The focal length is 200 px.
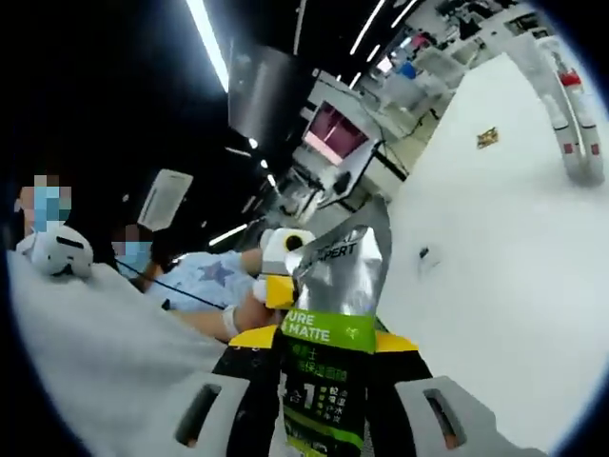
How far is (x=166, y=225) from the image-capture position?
2.489 metres

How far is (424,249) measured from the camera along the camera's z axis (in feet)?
1.079

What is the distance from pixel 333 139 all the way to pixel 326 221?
3.820 feet

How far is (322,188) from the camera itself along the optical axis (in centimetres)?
158.6

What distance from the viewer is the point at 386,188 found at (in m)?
1.966

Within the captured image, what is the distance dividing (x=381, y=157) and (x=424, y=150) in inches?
10.95

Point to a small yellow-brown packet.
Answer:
[487,138]

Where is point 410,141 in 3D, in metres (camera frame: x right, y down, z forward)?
(1.494, -1.559, 2.714)

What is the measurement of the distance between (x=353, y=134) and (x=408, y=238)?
45.9 centimetres

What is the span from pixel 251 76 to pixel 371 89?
4.850 metres

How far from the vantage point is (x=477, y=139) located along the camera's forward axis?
1.049ft

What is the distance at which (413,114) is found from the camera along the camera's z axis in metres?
1.913

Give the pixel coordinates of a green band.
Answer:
[331, 328]

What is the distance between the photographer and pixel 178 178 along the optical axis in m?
2.140

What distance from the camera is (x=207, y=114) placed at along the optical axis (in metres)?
2.032

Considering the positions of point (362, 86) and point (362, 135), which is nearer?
point (362, 135)

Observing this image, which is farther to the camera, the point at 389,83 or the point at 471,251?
the point at 389,83

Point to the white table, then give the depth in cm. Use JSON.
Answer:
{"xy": [476, 286], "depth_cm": 19.4}

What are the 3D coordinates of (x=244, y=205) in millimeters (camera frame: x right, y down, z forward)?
(-1906, -869, 4956)

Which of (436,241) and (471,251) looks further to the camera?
(436,241)
